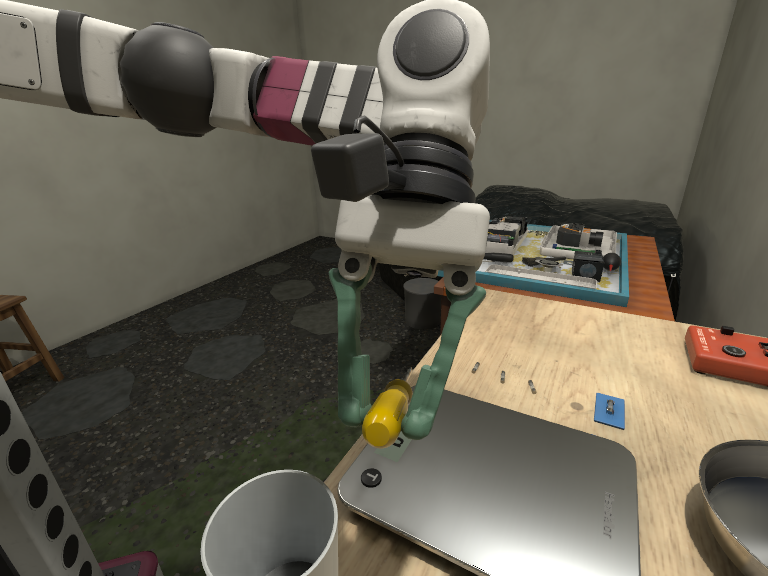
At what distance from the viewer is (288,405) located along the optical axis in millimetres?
1717

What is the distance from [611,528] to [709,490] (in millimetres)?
103

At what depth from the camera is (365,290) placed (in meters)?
2.818

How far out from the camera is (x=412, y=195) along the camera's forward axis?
8.56 inches

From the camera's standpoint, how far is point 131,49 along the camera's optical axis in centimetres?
30.8

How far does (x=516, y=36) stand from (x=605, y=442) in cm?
303.0

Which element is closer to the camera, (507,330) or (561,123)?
(507,330)

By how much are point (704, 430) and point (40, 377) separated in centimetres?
258.7

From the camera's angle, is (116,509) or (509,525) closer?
(509,525)

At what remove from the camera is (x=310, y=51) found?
3430mm

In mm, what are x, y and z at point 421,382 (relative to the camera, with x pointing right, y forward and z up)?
(21, 222, -53)

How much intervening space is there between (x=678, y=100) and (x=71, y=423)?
3.611m

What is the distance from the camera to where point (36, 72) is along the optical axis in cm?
30.1

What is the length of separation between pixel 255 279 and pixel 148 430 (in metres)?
1.602

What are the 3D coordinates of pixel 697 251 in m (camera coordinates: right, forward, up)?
(1.538, 1.929, 0.179)

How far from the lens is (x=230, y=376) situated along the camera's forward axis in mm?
1919

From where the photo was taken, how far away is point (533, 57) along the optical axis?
266.0cm

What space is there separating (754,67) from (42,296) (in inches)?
138.72

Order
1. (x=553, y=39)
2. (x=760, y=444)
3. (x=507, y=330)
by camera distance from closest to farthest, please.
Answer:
(x=760, y=444) → (x=507, y=330) → (x=553, y=39)

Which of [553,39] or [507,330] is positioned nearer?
[507,330]

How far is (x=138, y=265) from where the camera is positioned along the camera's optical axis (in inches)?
100.20

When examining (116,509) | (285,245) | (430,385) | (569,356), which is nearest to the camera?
(430,385)

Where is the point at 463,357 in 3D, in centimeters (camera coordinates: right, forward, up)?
(10.6, 52.5, -9.3)
